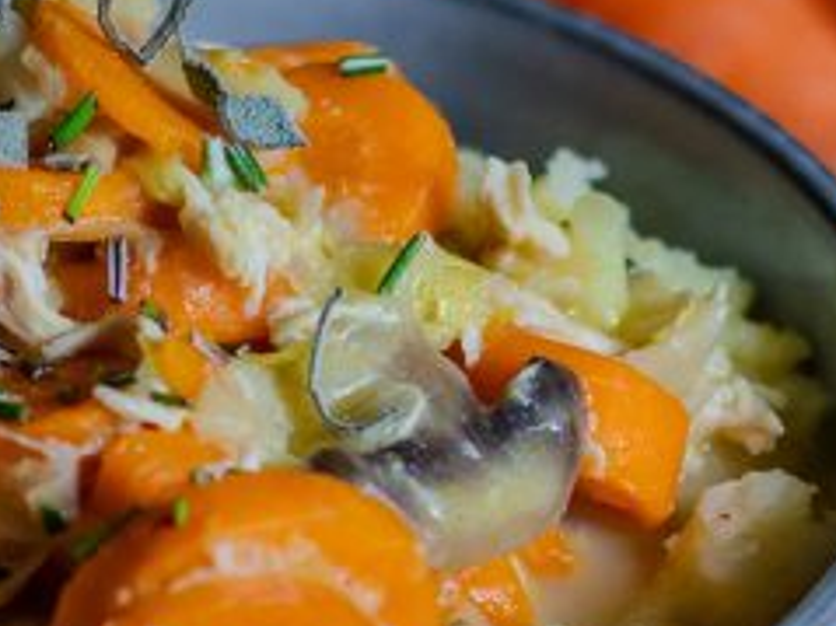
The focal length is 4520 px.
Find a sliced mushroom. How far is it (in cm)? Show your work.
Pixel: (452, 442)
Edges: (316, 365), (564, 505)
Span in pixels = √((564 - 316)² + (505 - 365)²) = 285 px
True span ≈ 2.4 cm
Distance = focal length × true span / span in pixels = 4520 × 2.4 / 285 = 38.1 cm
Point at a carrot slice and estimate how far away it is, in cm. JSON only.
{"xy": [243, 624], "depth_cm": 35.4}
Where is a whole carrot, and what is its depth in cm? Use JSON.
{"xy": [757, 36], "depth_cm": 60.8}
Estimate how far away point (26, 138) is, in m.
0.39
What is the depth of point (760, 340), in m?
0.42
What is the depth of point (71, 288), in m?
0.39
